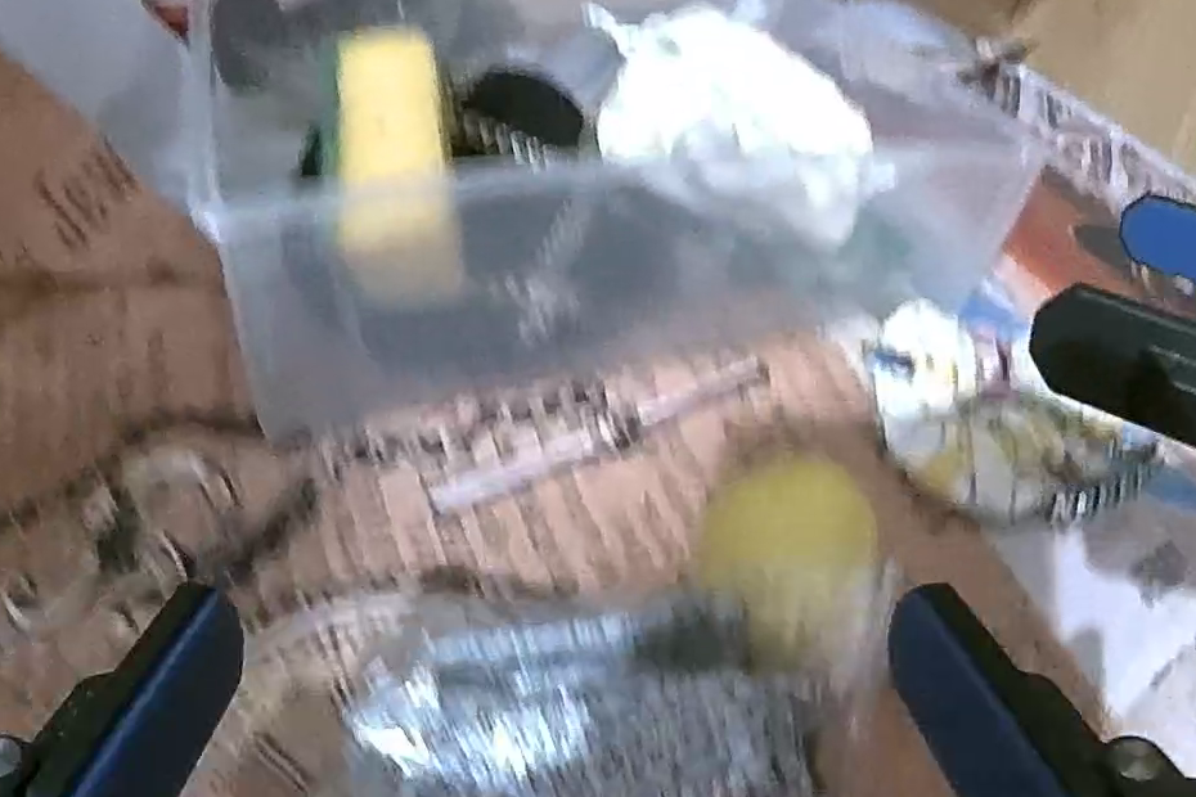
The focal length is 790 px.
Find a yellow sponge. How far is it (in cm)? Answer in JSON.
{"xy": [399, 235], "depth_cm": 15.5}
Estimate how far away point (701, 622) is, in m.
0.129
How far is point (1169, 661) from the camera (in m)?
0.164
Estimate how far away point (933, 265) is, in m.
0.254
